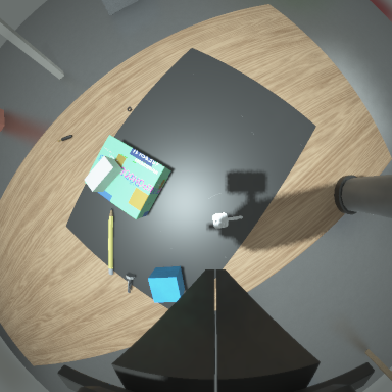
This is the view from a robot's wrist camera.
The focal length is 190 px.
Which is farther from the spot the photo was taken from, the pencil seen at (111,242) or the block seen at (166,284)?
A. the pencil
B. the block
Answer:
A. the pencil
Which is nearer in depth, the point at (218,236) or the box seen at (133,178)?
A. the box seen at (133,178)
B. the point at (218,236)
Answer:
A. the box seen at (133,178)
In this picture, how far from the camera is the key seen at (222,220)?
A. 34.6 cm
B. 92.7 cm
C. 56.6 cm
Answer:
A. 34.6 cm
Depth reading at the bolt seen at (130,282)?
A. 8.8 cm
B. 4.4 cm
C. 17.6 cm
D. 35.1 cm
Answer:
D. 35.1 cm
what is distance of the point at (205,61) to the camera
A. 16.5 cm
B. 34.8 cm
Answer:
B. 34.8 cm
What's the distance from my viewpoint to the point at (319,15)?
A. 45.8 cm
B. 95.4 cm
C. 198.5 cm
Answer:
B. 95.4 cm
